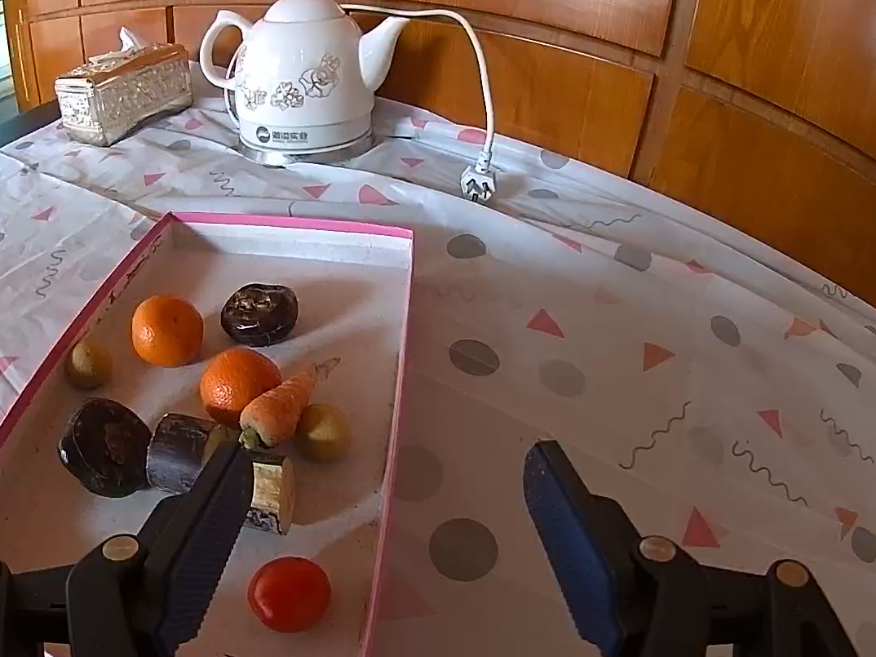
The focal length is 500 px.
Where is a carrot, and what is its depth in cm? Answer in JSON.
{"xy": [268, 419], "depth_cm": 20.0}
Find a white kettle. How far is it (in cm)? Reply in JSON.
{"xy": [305, 80], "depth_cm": 43.6}
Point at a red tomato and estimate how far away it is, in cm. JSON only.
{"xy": [291, 588], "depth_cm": 15.7}
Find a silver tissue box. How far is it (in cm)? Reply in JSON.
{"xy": [110, 95], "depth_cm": 52.0}
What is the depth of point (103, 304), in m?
0.274
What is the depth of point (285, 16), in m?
0.427
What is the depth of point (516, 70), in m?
0.473
